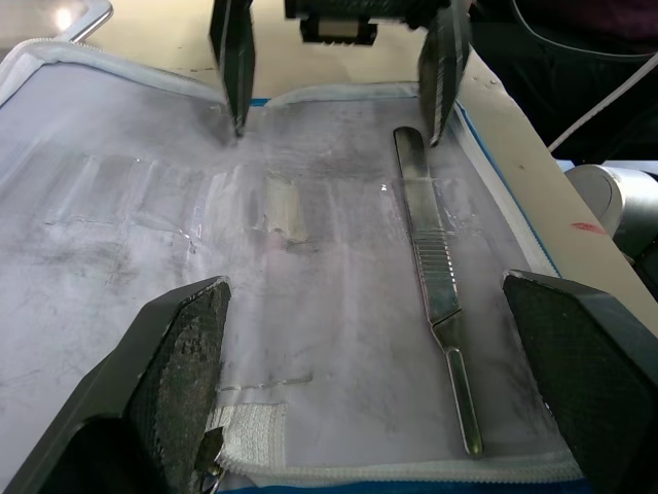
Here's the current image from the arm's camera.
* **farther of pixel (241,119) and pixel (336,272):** pixel (241,119)
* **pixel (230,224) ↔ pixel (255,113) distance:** 69 mm
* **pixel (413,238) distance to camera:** 118 mm
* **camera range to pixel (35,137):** 135 mm
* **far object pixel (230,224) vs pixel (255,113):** pixel (255,113)
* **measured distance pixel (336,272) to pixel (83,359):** 61 mm
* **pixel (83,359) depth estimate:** 86 mm
